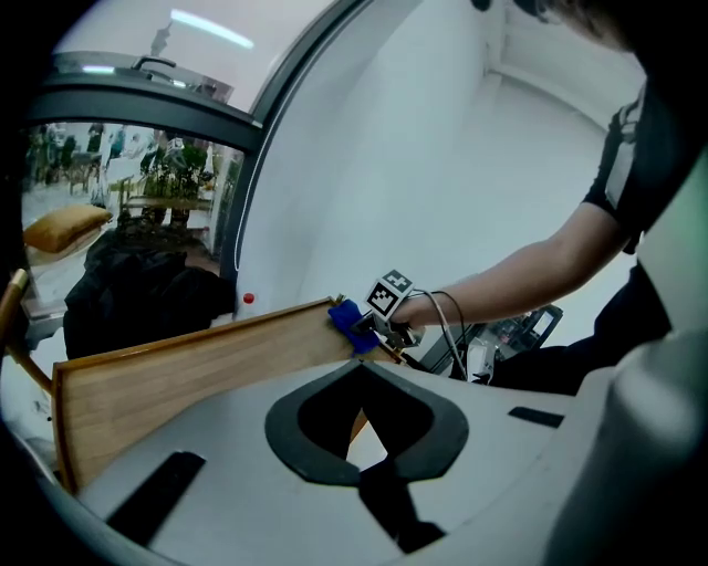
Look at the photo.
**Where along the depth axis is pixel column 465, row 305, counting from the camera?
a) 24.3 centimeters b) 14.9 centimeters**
a)

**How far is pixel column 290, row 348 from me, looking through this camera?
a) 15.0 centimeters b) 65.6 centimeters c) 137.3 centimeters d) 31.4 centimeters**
d)

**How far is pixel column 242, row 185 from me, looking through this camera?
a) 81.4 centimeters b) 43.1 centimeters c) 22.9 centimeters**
b)

